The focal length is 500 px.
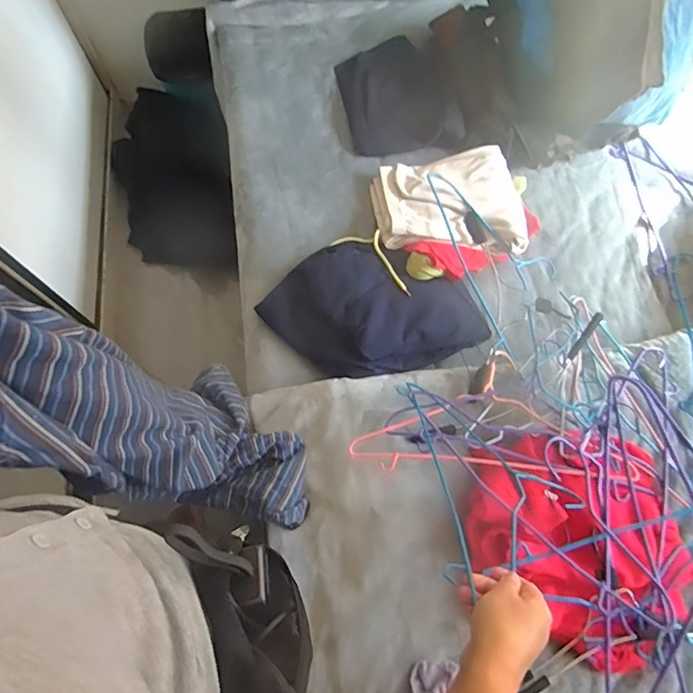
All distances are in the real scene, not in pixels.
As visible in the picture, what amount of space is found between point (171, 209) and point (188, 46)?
445 millimetres

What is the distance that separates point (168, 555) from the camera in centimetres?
42.3

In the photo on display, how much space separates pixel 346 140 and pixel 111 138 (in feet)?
2.752

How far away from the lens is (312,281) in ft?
2.990

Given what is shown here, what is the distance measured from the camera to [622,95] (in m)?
0.947

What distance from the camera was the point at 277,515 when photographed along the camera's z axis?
0.737 meters

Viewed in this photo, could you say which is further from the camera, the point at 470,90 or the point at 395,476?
the point at 470,90

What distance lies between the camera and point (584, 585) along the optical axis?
2.297 feet

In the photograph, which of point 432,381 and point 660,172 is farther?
point 660,172

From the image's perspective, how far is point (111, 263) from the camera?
1.474 meters

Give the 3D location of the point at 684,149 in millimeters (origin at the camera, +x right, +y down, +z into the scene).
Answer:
(747, -434, 1105)

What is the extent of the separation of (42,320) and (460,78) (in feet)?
3.193

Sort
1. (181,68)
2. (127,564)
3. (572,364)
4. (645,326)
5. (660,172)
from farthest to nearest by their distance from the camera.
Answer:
1. (181,68)
2. (660,172)
3. (645,326)
4. (572,364)
5. (127,564)

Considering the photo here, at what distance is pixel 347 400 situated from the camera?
0.844 metres

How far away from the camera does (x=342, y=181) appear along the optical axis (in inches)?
42.04

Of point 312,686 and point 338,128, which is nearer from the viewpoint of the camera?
point 312,686

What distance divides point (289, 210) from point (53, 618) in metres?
0.896

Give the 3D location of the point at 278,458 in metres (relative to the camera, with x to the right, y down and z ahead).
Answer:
(-0.109, 0.179, 0.803)

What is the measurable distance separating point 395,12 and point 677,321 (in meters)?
0.942

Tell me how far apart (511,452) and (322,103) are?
0.858m

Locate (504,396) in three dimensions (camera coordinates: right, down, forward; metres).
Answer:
(0.257, 0.082, 0.815)

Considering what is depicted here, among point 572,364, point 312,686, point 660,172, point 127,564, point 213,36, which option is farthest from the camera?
point 213,36

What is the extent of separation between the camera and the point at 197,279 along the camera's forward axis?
153.0cm
